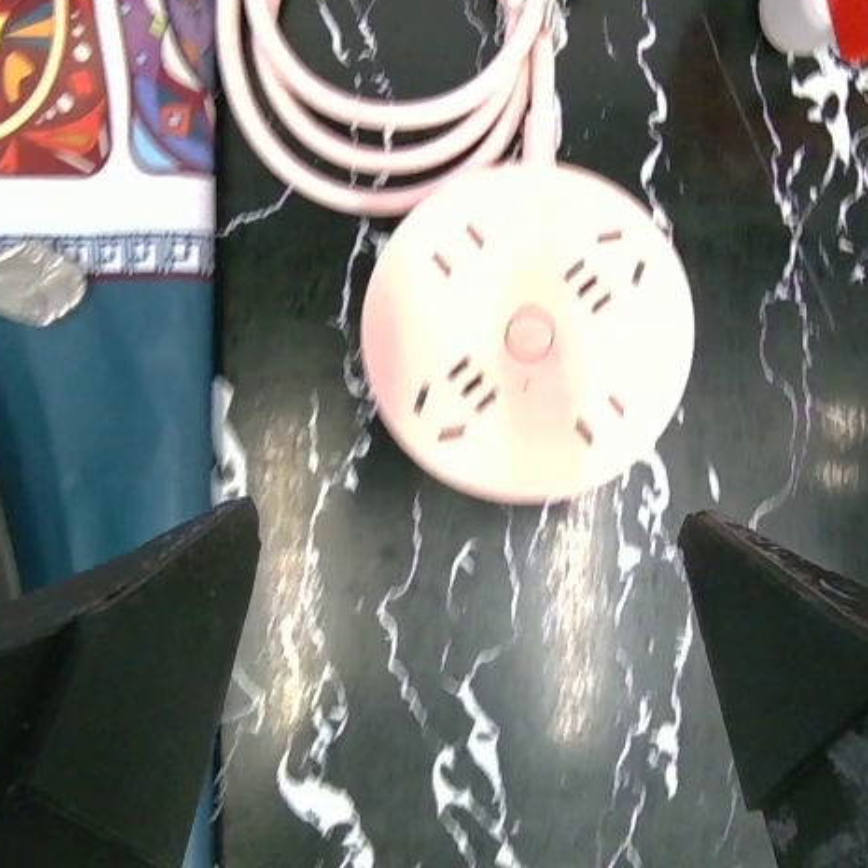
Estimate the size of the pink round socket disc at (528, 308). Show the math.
Actual size ≈ 10.0 cm
Endpoints: (528, 165), (528, 503)
Size in pixels = 503 - 165 = 338 px
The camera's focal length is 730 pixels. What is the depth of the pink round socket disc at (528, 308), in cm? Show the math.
Distance from the camera = focal length * actual size / size in pixels = 730 * 10.0 / 338 = 21.6 cm
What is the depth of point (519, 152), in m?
0.239
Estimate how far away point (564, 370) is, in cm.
21.8
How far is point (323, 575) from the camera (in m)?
0.250
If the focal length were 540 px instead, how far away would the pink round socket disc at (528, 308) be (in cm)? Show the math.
Distance from the camera = focal length * actual size / size in pixels = 540 * 10.0 / 338 = 16.0 cm
